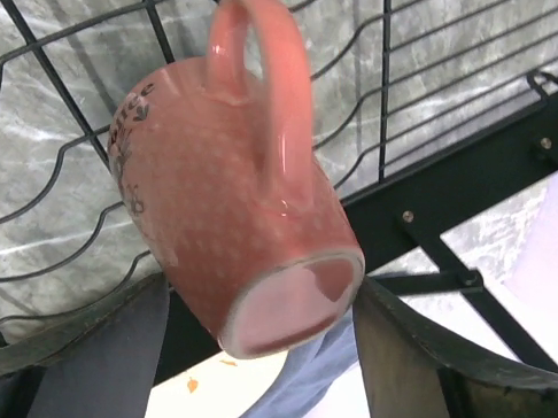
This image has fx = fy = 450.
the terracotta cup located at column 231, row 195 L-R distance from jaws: 0.6cm to the left.
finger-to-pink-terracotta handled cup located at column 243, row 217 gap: 4.0cm.
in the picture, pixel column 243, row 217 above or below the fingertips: Above.
